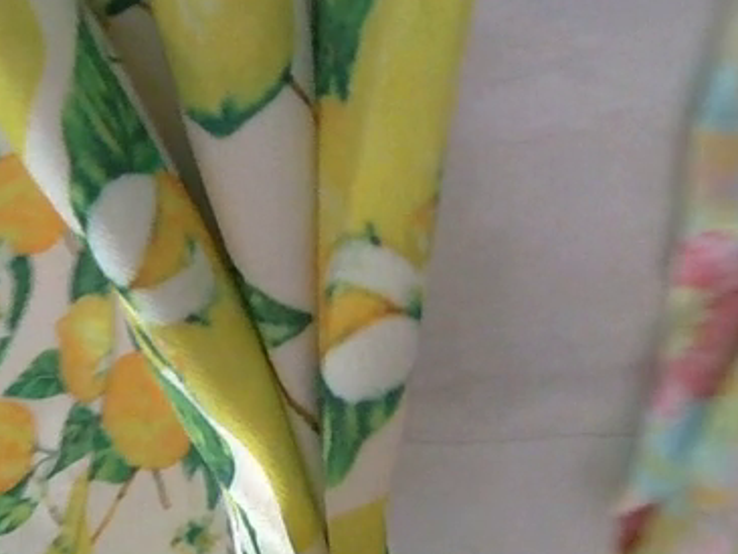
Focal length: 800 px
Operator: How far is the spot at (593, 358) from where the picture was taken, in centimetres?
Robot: Approximately 20.0 cm
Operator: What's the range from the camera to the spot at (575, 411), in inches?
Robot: Approximately 8.0 in
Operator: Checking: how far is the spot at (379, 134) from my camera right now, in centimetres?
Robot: Approximately 6.5 cm
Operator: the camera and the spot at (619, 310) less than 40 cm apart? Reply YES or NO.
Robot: YES
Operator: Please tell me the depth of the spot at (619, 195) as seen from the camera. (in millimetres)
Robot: Approximately 193 mm
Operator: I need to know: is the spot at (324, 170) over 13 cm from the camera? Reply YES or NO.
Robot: NO
